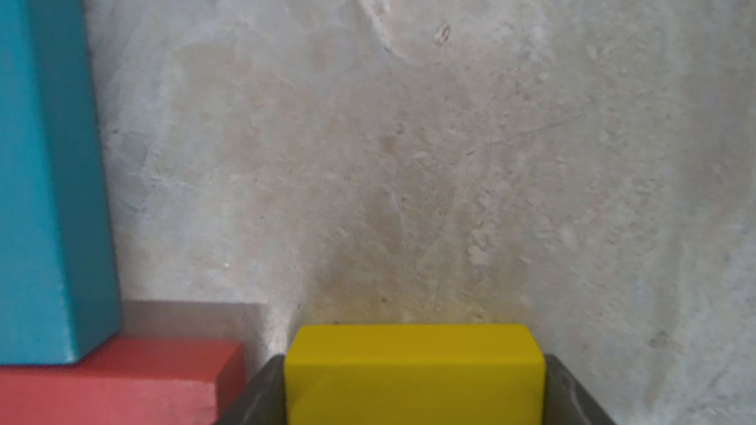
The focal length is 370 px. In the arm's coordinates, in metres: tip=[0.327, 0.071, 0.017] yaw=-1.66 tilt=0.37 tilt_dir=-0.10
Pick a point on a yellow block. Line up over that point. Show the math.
Yellow block: pixel (403, 395)
Going straight down, the gripper lands at: (413, 371)
Error right in the picture ≈ -0.002 m
Error up in the picture ≈ 0.004 m
Picture right, in the arm's axes = (cos(yaw), sin(yaw)) = (cos(-1.66), sin(-1.66)) = (-0.089, -0.996)
Picture up, in the arm's axes = (-sin(yaw), cos(yaw)) = (0.996, -0.089)
Move = error right × picture right + error up × picture up = -0.002 × (-0.089, -0.996) + 0.004 × (0.996, -0.089) = (0.004, 0.002) m
Goal = tip + move = (0.327, 0.071) + (0.004, 0.002) = (0.331, 0.073) m
Distance to move = √(0.004² + 0.002²) = 0.004 m
Already lined up (within 0.02 m)? 0.004 < 0.02, so yes
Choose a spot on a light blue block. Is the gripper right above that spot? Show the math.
Light blue block: pixel (0, 123)
Going straight down, the gripper lands at: (413, 371)
Error right in the picture ≈ -0.088 m
Error up in the picture ≈ 0.059 m
Picture right, in the arm's axes = (cos(yaw), sin(yaw)) = (cos(-1.66), sin(-1.66)) = (-0.089, -0.996)
Picture up, in the arm's axes = (-sin(yaw), cos(yaw)) = (0.996, -0.089)
Move = error right × picture right + error up × picture up = -0.088 × (-0.089, -0.996) + 0.059 × (0.996, -0.089) = (0.067, 0.082) m
Goal = tip + move = (0.327, 0.071) + (0.067, 0.082) = (0.394, 0.153) m
Distance to move = √(0.067² + 0.082²) = 0.106 m
Lined up (within 0.02 m)? 0.106 ≥ 0.02, so no
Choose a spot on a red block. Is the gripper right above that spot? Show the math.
Red block: pixel (124, 408)
Going straight down, the gripper lands at: (413, 371)
Error right in the picture ≈ -0.068 m
Error up in the picture ≈ -0.003 m
Picture right, in the arm's axes = (cos(yaw), sin(yaw)) = (cos(-1.66), sin(-1.66)) = (-0.089, -0.996)
Picture up, in the arm's axes = (-sin(yaw), cos(yaw)) = (0.996, -0.089)
Move = error right × picture right + error up × picture up = -0.068 × (-0.089, -0.996) + (-0.003) × (0.996, -0.089) = (0.003, 0.068) m
Goal = tip + move = (0.327, 0.071) + (0.003, 0.068) = (0.330, 0.139) m
Distance to move = √(0.003² + 0.068²) = 0.068 m
Lined up (within 0.02 m)? 0.068 ≥ 0.02, so no
